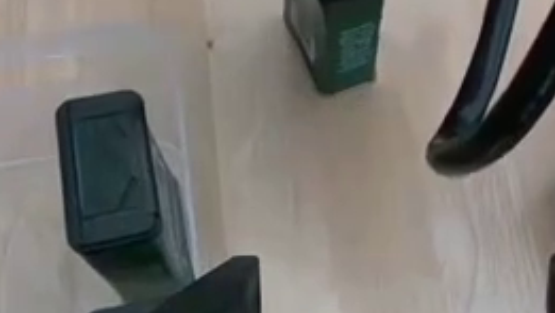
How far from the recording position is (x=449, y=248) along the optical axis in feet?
1.010

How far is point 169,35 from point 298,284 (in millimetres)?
148

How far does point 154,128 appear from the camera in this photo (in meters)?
0.342

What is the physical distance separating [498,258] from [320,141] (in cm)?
10.0

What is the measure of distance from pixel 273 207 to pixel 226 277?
22.6cm

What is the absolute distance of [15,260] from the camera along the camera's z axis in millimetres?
319

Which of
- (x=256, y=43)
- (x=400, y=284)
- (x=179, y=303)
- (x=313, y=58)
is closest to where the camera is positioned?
(x=179, y=303)

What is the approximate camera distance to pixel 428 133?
0.332m

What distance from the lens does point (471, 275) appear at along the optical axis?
30.2 cm

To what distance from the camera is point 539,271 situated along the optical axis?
0.301m

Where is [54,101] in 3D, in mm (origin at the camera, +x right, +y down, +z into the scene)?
(-110, -27, 352)

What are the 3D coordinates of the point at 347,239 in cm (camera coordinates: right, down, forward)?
(3.3, 3.8, 31.3)

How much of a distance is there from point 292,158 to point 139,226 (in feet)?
0.378

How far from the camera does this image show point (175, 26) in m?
0.366

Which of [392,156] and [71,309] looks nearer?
[71,309]

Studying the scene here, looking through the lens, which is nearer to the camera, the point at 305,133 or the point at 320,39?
the point at 320,39

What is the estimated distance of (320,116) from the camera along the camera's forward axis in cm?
34.0

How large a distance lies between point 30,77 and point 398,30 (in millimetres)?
189

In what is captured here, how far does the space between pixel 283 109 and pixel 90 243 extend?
0.456 feet

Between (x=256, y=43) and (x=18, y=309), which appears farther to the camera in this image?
(x=256, y=43)

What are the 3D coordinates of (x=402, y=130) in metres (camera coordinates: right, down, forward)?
(0.062, -0.012, 0.333)

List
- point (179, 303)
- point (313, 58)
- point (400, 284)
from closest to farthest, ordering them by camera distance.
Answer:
point (179, 303)
point (400, 284)
point (313, 58)

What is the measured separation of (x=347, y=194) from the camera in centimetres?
32.2
